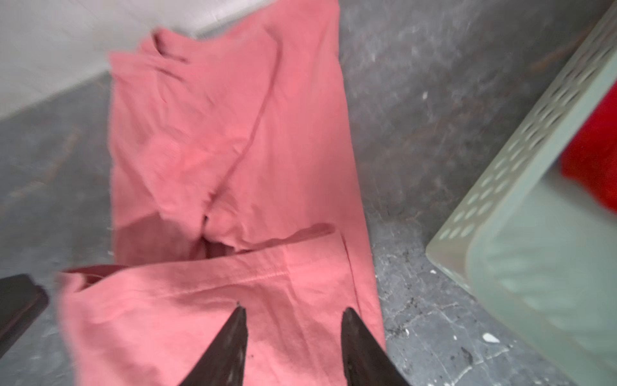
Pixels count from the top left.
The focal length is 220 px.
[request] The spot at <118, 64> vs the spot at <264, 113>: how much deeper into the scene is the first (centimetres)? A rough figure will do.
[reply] 4 cm.
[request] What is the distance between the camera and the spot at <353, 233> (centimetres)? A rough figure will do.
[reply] 17 cm.
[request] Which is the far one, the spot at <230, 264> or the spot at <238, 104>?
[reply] The spot at <238, 104>.
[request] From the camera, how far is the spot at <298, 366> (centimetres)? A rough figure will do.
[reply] 15 cm.
